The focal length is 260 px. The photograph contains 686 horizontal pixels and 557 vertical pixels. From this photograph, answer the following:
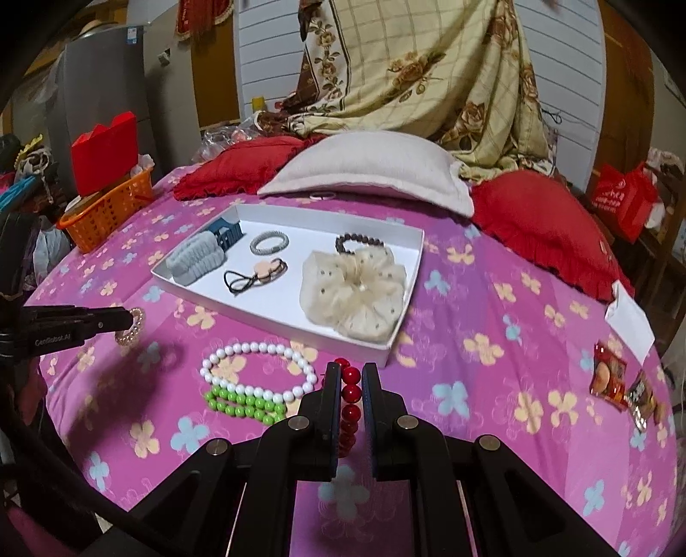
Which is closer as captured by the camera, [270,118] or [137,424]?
[137,424]

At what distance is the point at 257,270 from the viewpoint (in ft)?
1.058

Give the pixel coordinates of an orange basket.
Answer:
[107,210]

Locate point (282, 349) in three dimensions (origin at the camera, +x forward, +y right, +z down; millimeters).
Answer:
(243, -60, 43)

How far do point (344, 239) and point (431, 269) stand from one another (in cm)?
13.2

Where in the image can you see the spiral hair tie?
(134, 331)

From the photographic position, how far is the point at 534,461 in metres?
0.154

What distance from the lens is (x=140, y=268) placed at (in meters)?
0.365

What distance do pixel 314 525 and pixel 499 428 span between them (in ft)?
0.556

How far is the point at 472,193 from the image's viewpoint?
0.483 metres

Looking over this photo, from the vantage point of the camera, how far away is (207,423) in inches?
7.58

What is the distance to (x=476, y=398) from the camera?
0.681 ft

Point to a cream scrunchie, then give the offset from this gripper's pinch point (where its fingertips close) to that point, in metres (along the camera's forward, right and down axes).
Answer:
[354,291], offset (0.132, 0.008, -0.049)

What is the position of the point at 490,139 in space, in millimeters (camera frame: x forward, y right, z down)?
(716, 528, -601)

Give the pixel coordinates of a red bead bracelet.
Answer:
[350,392]

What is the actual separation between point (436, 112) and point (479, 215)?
54.2cm

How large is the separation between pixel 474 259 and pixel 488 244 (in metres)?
0.073

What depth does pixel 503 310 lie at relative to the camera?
0.878 ft

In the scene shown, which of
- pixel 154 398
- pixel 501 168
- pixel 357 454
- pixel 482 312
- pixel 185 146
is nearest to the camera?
pixel 357 454

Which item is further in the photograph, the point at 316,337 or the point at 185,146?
the point at 185,146

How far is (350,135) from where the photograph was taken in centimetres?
51.0

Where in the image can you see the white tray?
(279, 315)
